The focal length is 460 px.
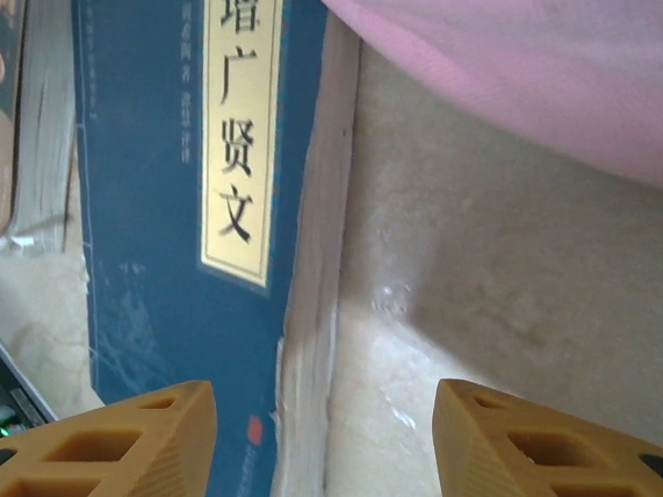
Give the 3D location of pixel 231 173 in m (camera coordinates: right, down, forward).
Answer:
(-0.028, -0.021, 0.128)

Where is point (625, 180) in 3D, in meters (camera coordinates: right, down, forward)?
(0.055, -0.013, 0.086)

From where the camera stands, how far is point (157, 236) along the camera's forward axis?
0.156 meters

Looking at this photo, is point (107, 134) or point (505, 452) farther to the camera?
point (107, 134)

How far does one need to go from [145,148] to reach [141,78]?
0.023 m

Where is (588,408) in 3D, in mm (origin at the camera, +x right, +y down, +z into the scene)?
(53, 33, 95)

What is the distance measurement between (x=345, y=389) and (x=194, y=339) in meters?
0.053

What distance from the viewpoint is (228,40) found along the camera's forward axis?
121 mm

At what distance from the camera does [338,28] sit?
10.7 cm

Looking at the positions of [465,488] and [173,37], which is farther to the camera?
[173,37]

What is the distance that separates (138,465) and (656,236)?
9.4cm

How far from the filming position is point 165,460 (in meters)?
0.068

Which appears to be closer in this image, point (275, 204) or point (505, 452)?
point (505, 452)

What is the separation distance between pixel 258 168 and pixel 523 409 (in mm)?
83

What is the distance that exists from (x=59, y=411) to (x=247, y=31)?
251 mm

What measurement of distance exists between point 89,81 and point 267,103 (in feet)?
0.322

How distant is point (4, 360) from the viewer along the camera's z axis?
1.011ft

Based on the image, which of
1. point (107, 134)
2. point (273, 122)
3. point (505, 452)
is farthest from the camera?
point (107, 134)

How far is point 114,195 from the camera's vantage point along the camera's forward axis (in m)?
0.172

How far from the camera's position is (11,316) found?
0.289m

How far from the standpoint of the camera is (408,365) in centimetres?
11.9

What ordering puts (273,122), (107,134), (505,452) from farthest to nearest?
1. (107,134)
2. (273,122)
3. (505,452)

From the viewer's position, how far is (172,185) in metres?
0.146
